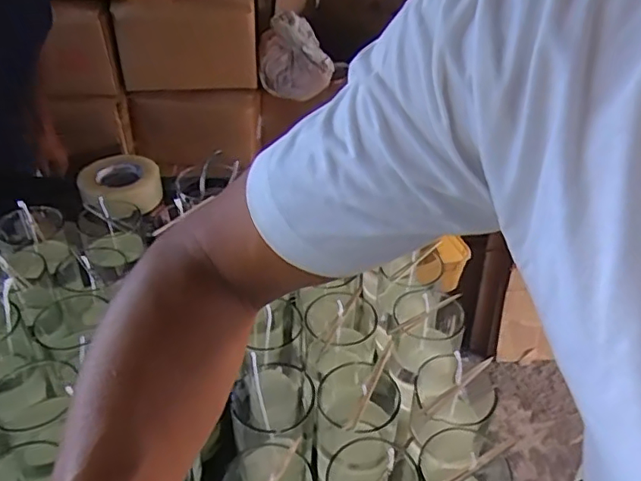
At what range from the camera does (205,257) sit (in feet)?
1.115

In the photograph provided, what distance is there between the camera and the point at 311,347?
22.60 inches

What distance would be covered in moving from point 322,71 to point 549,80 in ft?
4.809

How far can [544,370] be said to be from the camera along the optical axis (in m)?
1.703

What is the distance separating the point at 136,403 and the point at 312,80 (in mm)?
1392

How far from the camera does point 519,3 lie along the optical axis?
207 mm

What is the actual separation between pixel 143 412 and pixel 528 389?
1574 millimetres

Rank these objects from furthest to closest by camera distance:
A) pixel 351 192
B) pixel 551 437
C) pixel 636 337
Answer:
pixel 551 437 → pixel 351 192 → pixel 636 337

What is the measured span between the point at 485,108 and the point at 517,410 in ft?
5.185

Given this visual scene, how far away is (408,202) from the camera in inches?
10.95

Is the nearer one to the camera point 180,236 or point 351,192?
point 351,192

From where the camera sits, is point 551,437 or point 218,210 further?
point 551,437

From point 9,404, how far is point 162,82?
1.177 meters

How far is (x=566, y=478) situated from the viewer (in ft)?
4.728

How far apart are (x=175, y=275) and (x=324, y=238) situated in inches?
3.75

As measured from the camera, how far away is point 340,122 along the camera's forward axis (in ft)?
0.942

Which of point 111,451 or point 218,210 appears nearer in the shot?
point 111,451

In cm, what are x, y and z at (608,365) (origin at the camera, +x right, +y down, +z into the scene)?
(11.7, 5.1, 22.4)

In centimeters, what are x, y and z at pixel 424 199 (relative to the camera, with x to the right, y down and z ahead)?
(5.1, -2.1, 27.5)

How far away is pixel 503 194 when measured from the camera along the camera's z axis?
0.241 metres

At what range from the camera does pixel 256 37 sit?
4.887 ft

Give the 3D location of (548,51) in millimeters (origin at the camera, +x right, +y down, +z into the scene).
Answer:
(83, -69, 199)

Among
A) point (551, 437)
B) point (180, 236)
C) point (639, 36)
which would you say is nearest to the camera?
point (639, 36)
